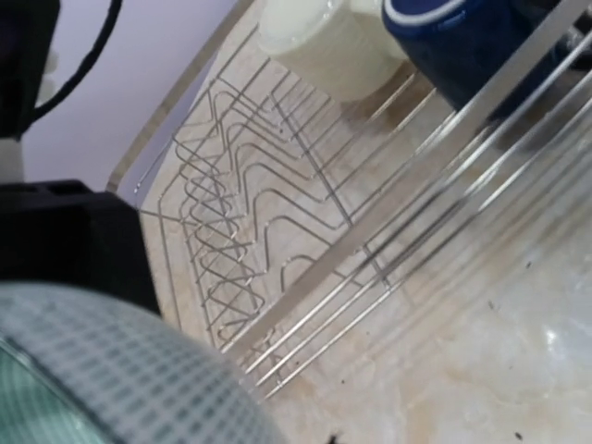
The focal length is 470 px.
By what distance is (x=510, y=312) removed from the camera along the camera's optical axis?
10.09 inches

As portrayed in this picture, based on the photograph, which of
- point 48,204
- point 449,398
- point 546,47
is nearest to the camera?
point 48,204

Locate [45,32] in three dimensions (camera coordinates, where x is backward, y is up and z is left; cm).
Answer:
(-10.9, 4.9, 6.4)

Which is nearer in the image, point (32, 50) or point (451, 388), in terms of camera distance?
point (32, 50)

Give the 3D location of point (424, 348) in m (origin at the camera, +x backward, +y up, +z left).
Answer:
(-0.289, -0.080, -0.084)

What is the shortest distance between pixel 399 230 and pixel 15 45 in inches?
10.82

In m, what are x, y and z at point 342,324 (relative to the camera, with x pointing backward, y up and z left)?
(-0.343, -0.075, -0.038)

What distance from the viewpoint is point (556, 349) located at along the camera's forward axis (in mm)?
230

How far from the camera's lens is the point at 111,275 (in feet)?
0.466

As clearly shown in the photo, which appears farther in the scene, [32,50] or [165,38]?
[165,38]

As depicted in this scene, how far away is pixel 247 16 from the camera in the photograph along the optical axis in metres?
0.674

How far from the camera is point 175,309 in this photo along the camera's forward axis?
52.1 centimetres

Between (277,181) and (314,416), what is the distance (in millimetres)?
230

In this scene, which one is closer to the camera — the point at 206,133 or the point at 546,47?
the point at 546,47

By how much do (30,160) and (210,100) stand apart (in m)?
0.274

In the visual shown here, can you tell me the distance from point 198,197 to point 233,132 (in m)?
0.090

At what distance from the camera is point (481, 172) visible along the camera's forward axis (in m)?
0.303

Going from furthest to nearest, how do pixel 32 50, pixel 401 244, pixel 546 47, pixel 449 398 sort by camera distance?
pixel 401 244
pixel 449 398
pixel 546 47
pixel 32 50

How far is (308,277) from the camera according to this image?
0.227 meters

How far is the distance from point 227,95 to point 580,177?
18.56 inches

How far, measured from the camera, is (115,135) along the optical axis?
2.237 ft

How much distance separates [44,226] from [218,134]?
1.519 feet

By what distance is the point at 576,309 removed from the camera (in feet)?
0.752
